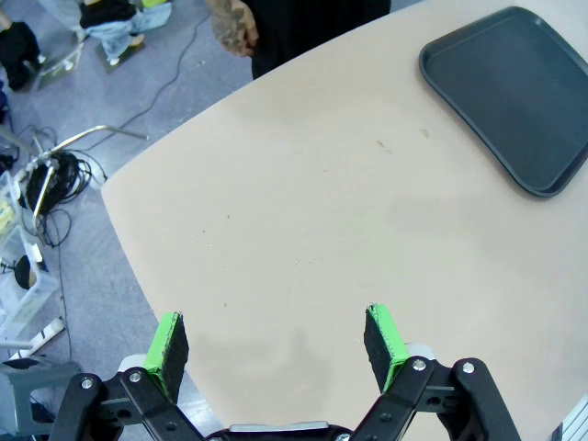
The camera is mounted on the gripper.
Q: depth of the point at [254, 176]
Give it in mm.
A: 376mm
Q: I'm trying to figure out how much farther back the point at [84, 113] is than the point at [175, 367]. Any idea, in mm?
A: 1540mm
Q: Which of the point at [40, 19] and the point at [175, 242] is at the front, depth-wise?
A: the point at [175, 242]
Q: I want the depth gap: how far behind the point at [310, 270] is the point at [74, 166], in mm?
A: 690mm
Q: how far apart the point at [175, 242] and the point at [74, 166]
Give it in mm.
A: 953mm
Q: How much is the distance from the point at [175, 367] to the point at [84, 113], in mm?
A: 2062mm
